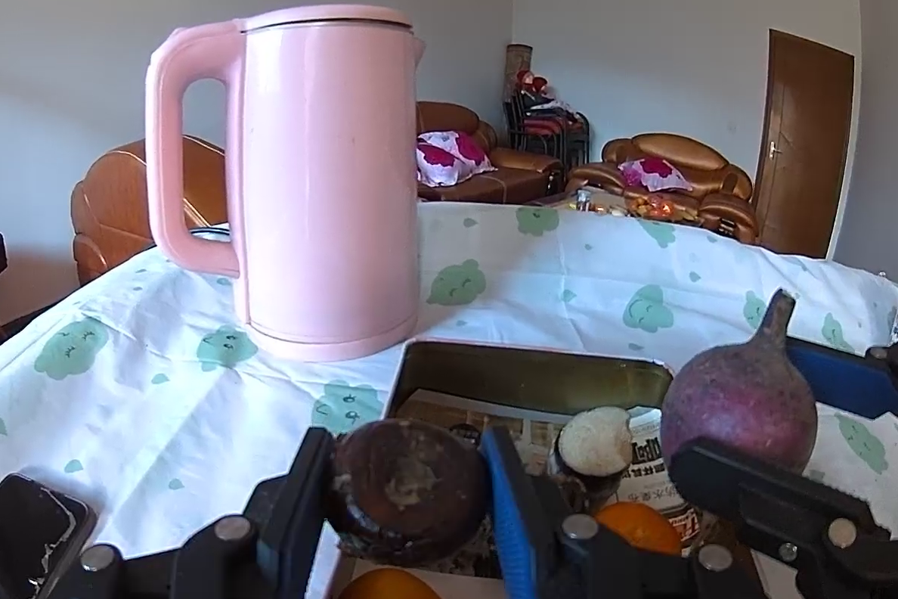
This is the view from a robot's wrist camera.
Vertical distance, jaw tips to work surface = 7.5 cm
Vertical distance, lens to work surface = 16.8 cm
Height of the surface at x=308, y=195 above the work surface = 10.5 cm
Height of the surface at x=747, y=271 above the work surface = 3.5 cm
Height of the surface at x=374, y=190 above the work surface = 10.5 cm
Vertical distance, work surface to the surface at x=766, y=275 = 3.5 cm
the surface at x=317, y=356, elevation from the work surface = 0.0 cm
